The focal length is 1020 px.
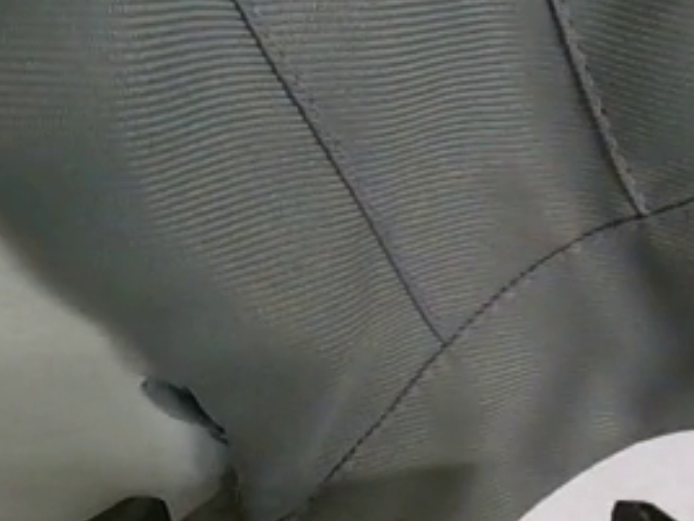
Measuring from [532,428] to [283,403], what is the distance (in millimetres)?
48

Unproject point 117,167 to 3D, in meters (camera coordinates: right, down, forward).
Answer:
(-0.025, -0.010, 0.119)

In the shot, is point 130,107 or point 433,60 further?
point 433,60

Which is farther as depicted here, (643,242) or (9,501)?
(643,242)

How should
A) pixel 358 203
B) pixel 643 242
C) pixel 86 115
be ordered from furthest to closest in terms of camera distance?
pixel 643 242, pixel 358 203, pixel 86 115

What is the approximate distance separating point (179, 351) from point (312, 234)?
23 mm

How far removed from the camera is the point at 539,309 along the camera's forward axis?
0.531 feet

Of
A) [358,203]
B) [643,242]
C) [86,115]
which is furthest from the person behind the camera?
[643,242]

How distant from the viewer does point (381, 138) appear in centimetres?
13.7

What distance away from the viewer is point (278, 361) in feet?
0.454

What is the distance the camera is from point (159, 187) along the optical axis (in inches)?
4.80

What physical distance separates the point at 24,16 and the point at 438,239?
0.206ft

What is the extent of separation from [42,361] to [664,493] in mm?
151

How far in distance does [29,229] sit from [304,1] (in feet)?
0.138

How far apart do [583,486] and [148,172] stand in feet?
0.415

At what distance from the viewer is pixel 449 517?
16.3cm

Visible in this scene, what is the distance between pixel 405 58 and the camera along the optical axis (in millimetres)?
136

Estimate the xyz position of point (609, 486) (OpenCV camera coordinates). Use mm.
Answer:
(57, 48, 213)

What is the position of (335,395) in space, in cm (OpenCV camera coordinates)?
(-0.2, 1.9, 14.5)

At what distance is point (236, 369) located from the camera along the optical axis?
138 mm

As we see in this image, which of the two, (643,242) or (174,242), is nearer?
(174,242)

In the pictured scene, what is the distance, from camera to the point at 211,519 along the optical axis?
0.154 meters

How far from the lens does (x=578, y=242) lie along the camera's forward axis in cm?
16.1
